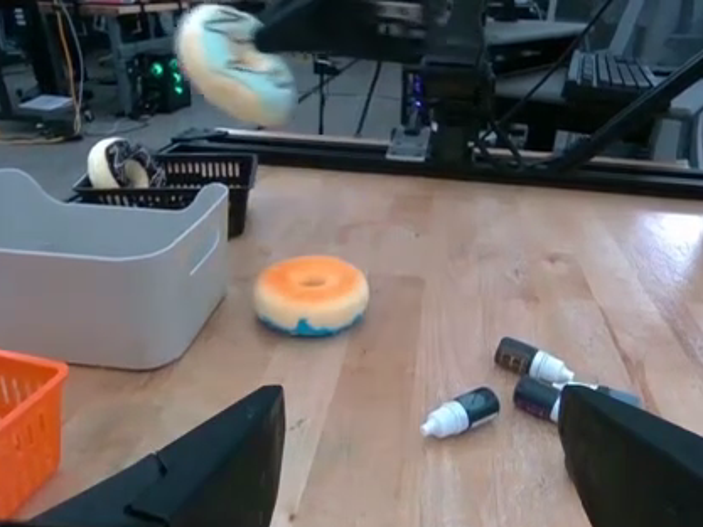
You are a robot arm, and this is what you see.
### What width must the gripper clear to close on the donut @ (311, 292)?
7.9 centimetres

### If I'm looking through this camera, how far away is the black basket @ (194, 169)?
60.3 centimetres

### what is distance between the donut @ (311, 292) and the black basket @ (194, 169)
31.1 centimetres

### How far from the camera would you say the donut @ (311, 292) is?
37.5 centimetres

